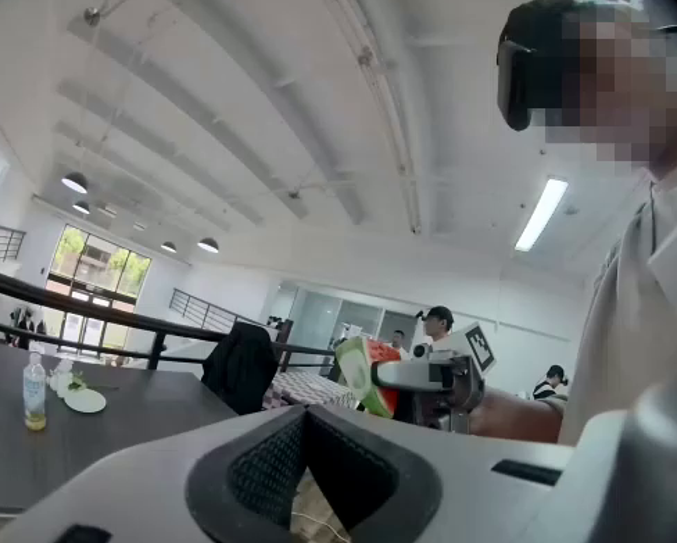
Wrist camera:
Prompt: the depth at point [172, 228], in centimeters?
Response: It's roughly 547.0 centimeters from the lens.

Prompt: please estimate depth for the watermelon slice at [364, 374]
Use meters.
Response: 0.184 meters, roughly.

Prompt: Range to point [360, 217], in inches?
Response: 158.7 inches, roughly.

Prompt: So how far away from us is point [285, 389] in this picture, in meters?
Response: It's about 1.383 meters away.

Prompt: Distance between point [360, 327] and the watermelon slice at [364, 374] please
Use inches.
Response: Straight line: 198.3 inches.

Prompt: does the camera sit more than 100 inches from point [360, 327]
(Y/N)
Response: Y.

